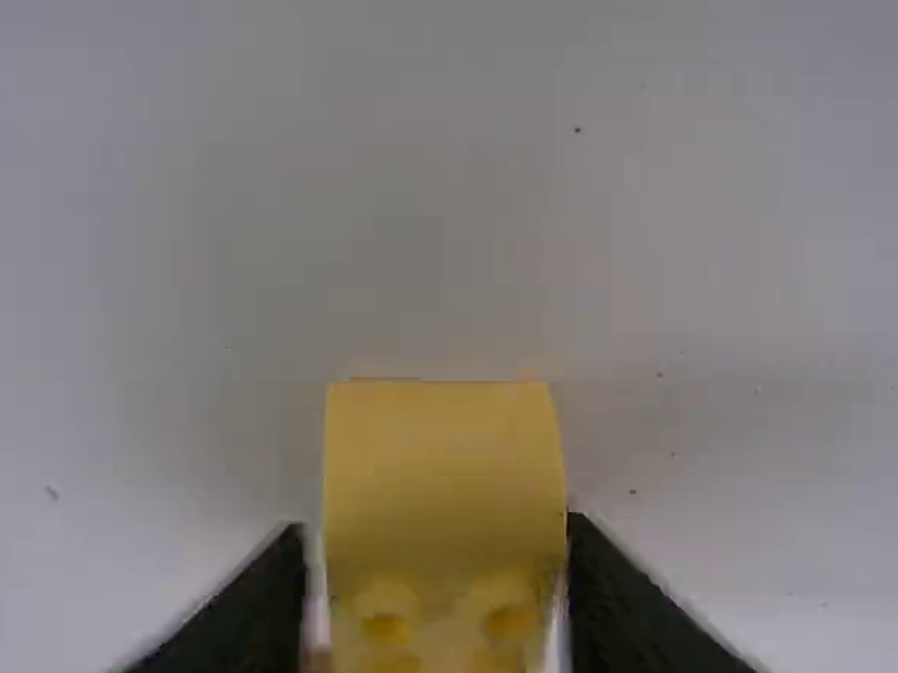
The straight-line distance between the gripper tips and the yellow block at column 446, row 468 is 2.6 cm.
